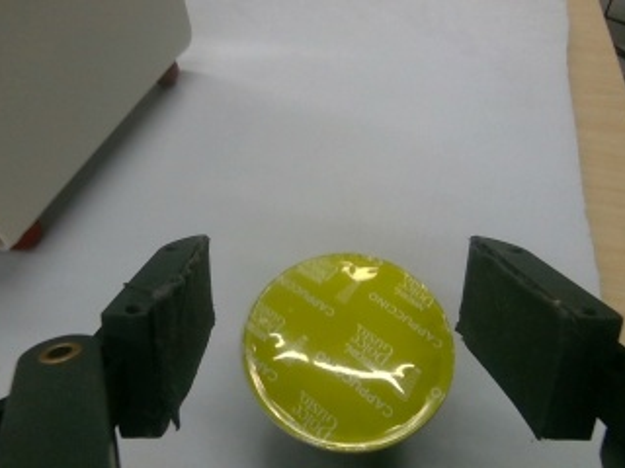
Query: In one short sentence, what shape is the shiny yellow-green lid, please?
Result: The lid is round.
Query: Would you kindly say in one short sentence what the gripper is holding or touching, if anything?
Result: The gripper does not appear to be holding or touching anything.
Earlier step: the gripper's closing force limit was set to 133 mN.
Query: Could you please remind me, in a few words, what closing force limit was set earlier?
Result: 133 mN
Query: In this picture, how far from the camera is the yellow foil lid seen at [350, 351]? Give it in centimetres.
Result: Roughly 10.5 cm
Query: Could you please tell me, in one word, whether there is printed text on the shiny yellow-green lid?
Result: Yes
